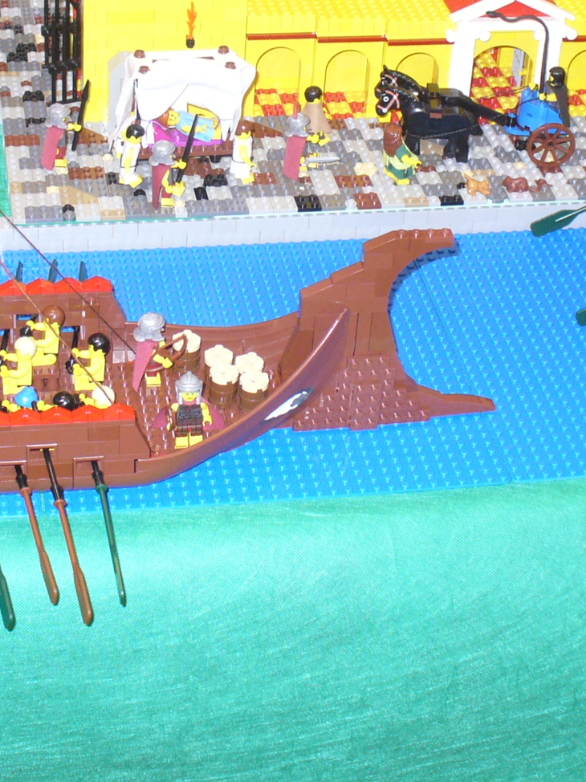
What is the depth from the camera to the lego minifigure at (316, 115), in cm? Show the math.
Edge pixels: (309, 86), (324, 145)
True size across the view ≈ 4.2 cm
Apparent size = sqrt((324 - 309)^2 + (145 - 86)^2) = 61 px
Focal length ≈ 1760 px
Depth = focal length * true size / apparent size = 1760 * 4.2 / 61 = 121.2 cm
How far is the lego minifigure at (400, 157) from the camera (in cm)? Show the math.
Edge pixels: (384, 128), (413, 177)
True size across the view ≈ 3.9 cm
Apparent size = sqrt((413 - 384)^2 + (177 - 128)^2) = 57 px
Depth = focal length * true size / apparent size = 1760 * 3.9 / 57 = 120.4 cm
